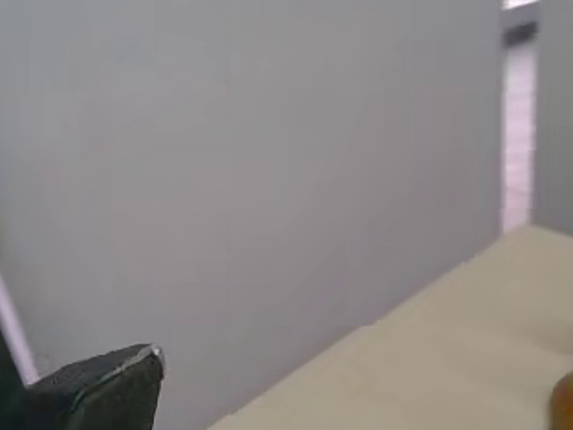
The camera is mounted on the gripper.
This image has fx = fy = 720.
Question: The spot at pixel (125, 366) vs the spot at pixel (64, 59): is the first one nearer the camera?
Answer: yes

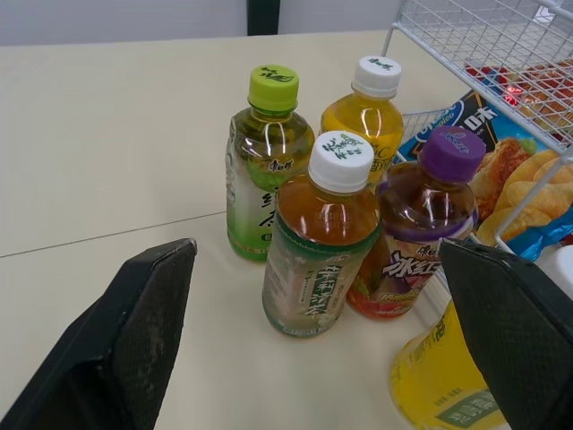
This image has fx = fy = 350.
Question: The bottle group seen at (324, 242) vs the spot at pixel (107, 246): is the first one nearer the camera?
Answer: yes

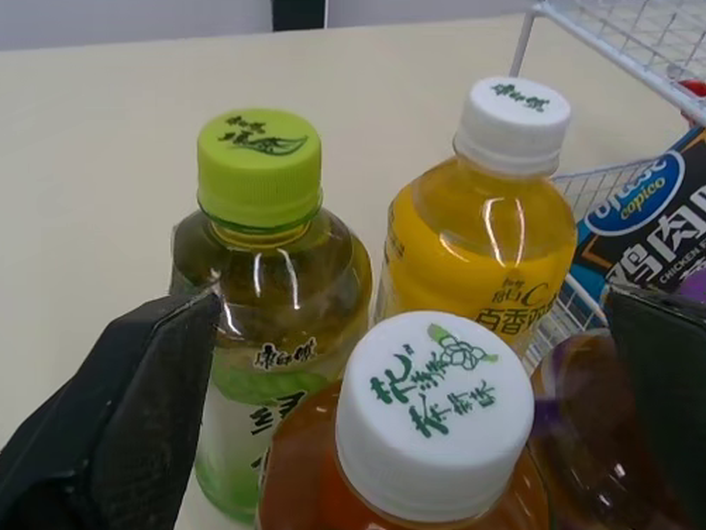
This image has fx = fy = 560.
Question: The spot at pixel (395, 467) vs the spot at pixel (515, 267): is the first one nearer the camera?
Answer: yes

